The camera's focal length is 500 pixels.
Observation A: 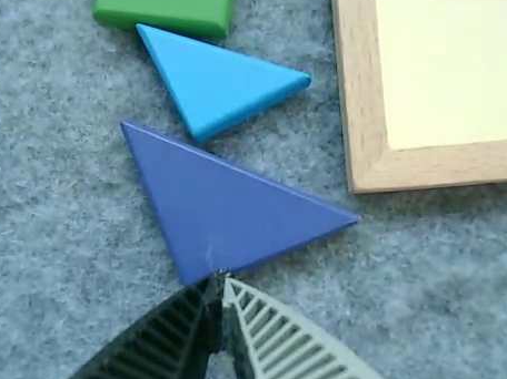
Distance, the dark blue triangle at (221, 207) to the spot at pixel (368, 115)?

~0.043 m.

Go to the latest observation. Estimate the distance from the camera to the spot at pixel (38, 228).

~0.135 m.

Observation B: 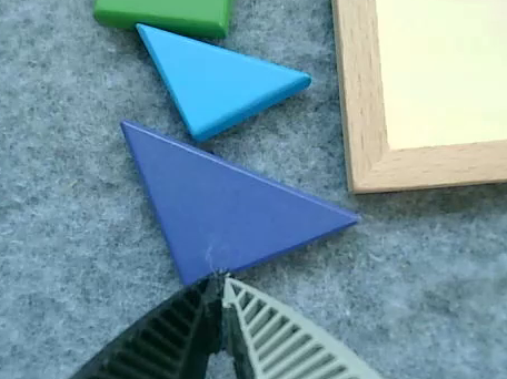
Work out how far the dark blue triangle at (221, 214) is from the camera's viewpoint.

~0.124 m.

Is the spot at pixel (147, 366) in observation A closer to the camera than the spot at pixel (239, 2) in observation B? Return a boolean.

True

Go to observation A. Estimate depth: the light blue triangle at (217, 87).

~0.128 m.

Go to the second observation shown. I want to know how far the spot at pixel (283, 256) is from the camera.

~0.131 m.

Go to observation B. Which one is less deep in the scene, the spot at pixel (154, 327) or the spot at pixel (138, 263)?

The spot at pixel (154, 327).

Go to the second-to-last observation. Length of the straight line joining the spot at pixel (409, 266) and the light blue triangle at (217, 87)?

~0.067 m.

